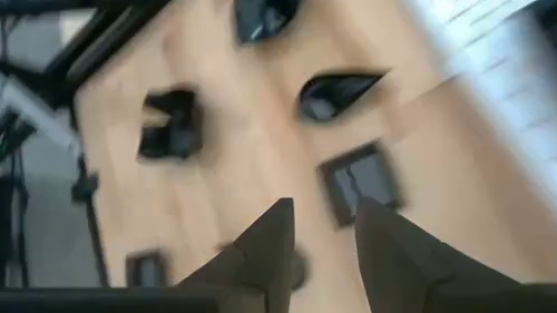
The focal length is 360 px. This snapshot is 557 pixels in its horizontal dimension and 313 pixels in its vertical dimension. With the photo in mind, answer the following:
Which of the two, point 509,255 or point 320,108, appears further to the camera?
point 320,108

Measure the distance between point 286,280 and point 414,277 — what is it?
30 millimetres

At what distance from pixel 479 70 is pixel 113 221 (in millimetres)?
475

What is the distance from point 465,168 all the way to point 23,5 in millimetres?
522

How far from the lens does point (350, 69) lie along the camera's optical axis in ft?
1.143

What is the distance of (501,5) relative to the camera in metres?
0.160

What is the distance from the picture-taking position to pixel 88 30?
56.4 centimetres

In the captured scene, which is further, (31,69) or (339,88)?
(31,69)

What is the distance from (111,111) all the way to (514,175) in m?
0.505

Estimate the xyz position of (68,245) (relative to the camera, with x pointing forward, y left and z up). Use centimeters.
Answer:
(54.6, 31.0, -13.2)

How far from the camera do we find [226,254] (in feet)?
0.226

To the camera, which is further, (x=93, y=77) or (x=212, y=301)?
(x=93, y=77)

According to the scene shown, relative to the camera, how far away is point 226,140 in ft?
1.365

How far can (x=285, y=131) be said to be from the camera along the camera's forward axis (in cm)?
37.7

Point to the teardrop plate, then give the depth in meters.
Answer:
(336, 93), 0.337 meters

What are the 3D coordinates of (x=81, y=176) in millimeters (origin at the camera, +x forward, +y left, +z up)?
(539, 288, -29)

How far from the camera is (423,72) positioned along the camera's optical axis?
312mm

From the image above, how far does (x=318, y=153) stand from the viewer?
1.160 feet

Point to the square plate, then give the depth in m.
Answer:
(362, 179), 0.317 m
